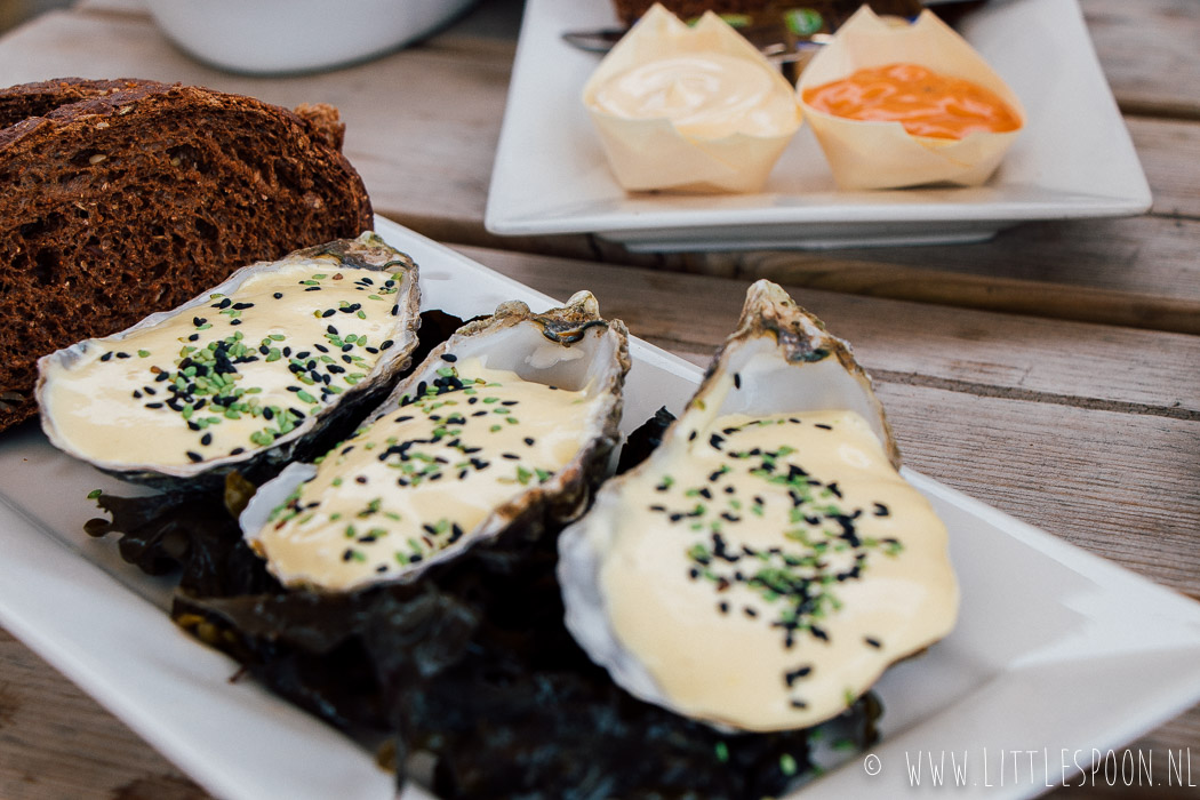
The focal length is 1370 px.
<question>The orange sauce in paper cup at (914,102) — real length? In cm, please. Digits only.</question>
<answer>6.8</answer>
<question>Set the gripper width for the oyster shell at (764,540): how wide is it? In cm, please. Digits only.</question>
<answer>6.8</answer>
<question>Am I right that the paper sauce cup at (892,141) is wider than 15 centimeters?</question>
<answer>no</answer>
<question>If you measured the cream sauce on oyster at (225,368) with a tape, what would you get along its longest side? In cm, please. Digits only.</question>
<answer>7.9</answer>
